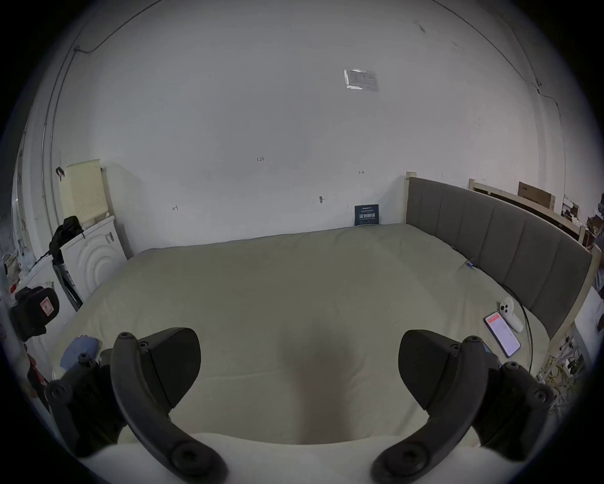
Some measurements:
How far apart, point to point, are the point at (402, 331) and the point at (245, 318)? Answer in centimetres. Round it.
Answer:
43 cm
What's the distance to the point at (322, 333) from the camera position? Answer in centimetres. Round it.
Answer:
41 cm
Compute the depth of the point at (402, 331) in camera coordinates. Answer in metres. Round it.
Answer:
0.37 m
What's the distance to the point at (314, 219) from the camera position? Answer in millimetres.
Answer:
1116 mm
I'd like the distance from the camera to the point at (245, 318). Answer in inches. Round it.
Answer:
19 in
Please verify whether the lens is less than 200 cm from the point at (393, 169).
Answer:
Yes
